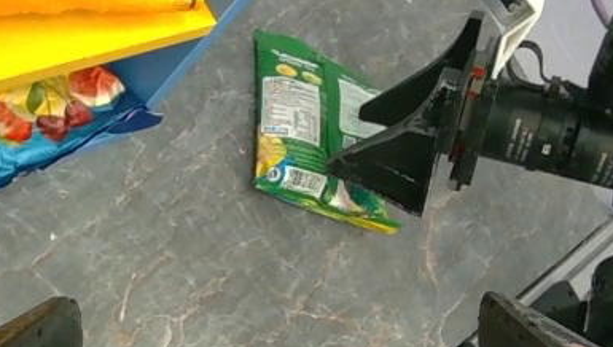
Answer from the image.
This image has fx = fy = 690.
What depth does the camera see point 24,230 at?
40.8 cm.
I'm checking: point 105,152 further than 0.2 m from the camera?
yes
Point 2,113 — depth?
About 38.2 cm from the camera.
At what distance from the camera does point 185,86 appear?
53.0 cm, roughly.
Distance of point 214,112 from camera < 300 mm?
no
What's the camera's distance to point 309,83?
Approximately 58.3 cm.
